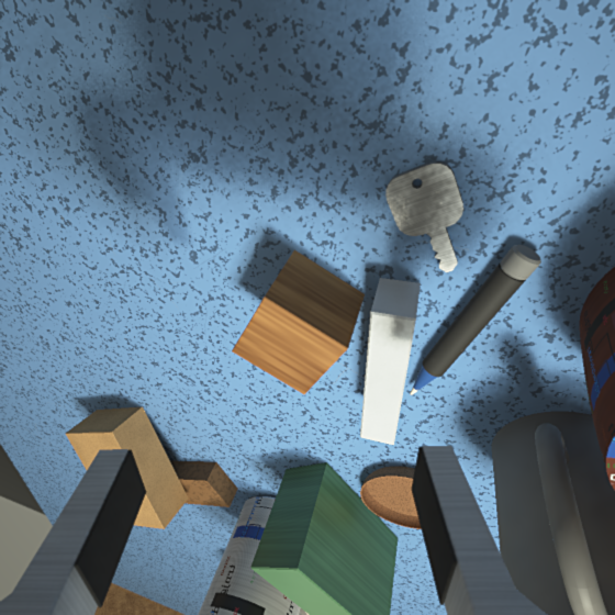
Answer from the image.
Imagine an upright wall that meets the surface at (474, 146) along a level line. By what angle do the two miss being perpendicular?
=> about 0°
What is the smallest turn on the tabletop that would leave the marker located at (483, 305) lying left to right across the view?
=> about 72°
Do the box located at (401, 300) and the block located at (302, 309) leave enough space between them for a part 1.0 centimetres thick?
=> no
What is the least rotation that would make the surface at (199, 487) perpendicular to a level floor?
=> about 90°
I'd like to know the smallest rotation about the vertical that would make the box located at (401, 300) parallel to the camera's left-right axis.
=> about 88°
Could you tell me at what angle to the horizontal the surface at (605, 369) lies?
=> about 85°
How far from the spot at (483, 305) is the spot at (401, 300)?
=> about 3.4 centimetres
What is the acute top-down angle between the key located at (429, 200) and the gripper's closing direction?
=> about 63°
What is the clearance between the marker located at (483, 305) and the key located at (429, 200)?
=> about 1.4 centimetres
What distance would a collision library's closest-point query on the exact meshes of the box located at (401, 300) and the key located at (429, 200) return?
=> about 1.2 centimetres
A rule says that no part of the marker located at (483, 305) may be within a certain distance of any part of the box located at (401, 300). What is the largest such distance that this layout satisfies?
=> about 0.4 centimetres
